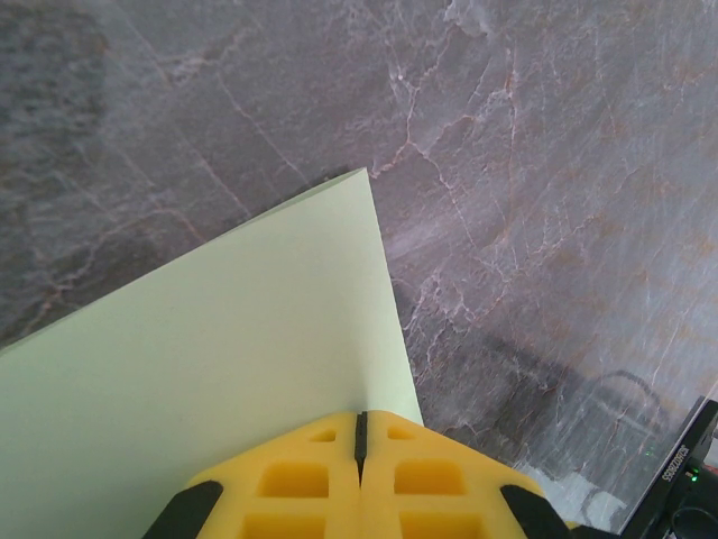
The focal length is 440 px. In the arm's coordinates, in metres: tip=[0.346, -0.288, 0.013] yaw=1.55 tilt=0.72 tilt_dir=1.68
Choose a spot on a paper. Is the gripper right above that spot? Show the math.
Paper: pixel (265, 331)
Going straight down, the gripper lands at: (354, 430)
Error right in the picture ≈ -0.020 m
Error up in the picture ≈ 0.032 m
Picture right, in the arm's axes = (cos(yaw), sin(yaw)) = (cos(1.55), sin(1.55)) = (0.021, 1.000)
Picture up, in the arm's axes = (-sin(yaw), cos(yaw)) = (-1.000, 0.021)
Move = error right · picture right + error up · picture up = -0.020 · (0.021, 1.000) + 0.032 · (-1.000, 0.021) = (-0.032, -0.019) m
Goal = tip + move = (0.346, -0.288) + (-0.032, -0.019) = (0.314, -0.307) m
Length of the move = √((-0.032)² + (-0.019)²) = 0.037 m
Lined up (within 0.02 m)? 0.037 ≥ 0.02, so no
